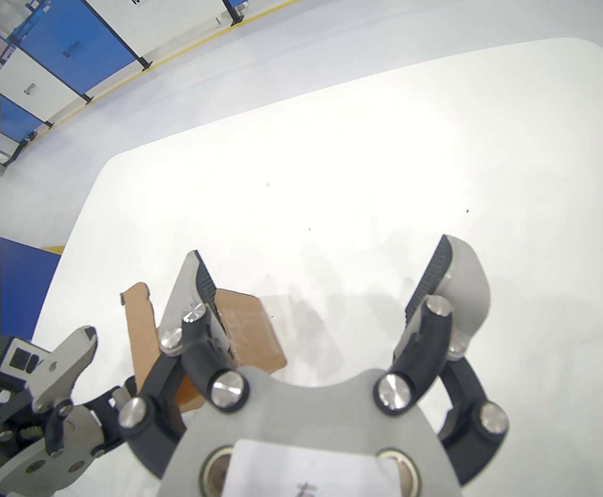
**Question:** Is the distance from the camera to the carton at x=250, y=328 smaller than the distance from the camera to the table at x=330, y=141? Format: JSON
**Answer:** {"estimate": true}

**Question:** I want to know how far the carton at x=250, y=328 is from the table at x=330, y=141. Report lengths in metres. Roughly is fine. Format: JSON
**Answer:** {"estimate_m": 0.27}

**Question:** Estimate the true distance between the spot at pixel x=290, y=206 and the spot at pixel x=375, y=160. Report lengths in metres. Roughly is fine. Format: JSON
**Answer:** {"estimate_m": 0.12}

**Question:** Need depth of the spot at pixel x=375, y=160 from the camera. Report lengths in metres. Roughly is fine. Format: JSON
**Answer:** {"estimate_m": 0.29}

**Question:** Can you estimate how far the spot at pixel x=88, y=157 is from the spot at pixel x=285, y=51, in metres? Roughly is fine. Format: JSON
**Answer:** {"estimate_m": 2.51}

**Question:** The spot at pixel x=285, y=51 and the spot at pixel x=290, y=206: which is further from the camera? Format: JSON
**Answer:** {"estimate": "spot at pixel x=285, y=51"}

